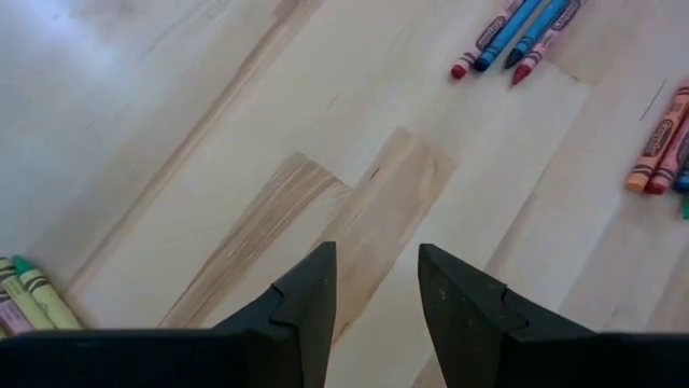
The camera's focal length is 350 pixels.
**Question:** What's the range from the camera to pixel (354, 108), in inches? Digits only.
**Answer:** 8.4

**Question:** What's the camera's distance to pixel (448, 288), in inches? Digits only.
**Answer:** 3.2

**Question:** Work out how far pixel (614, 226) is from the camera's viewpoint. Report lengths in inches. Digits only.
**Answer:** 7.9

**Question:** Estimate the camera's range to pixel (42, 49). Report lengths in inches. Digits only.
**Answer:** 8.5

